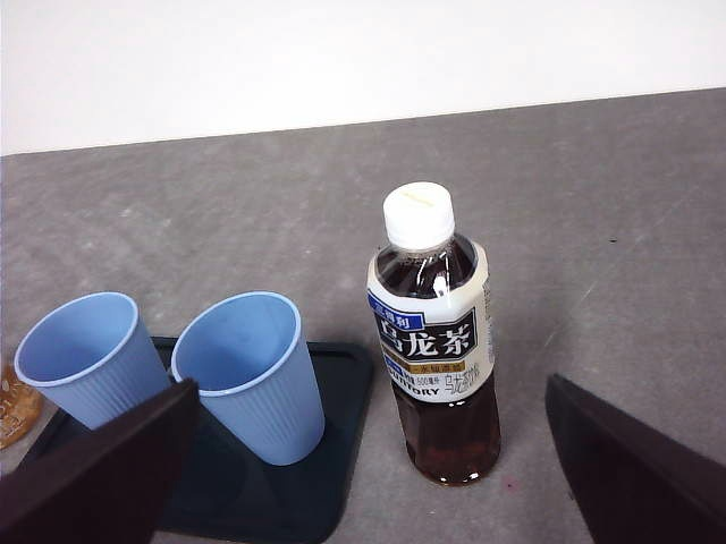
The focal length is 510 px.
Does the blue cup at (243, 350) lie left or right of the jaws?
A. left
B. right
A. left
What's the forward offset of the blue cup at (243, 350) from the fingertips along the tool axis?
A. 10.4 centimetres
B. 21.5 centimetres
B. 21.5 centimetres
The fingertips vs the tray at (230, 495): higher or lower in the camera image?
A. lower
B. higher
B. higher
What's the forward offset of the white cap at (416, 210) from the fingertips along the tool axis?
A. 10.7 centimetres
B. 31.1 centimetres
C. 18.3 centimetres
A. 10.7 centimetres
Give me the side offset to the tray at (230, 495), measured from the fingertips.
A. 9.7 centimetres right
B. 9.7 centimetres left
B. 9.7 centimetres left
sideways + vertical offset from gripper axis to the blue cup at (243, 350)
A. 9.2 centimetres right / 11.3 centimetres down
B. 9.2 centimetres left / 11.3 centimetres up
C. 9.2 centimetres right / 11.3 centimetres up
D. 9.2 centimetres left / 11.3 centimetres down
D. 9.2 centimetres left / 11.3 centimetres down
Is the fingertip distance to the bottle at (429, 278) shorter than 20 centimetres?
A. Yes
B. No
A. Yes
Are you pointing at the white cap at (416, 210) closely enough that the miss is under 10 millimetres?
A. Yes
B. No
B. No
